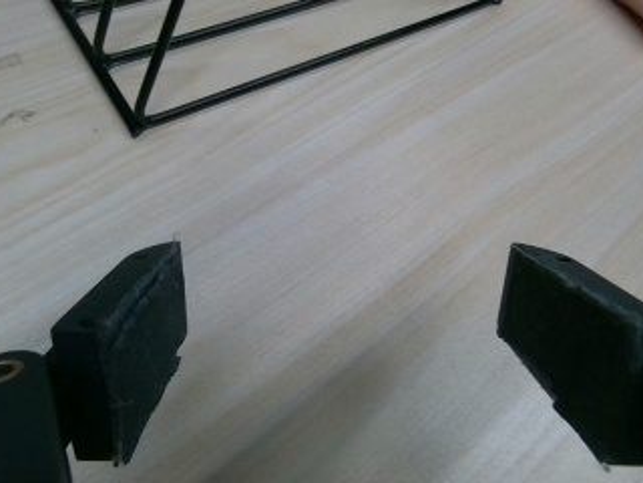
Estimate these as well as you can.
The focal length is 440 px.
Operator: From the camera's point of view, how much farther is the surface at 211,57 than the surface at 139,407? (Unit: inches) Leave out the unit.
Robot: 3.8
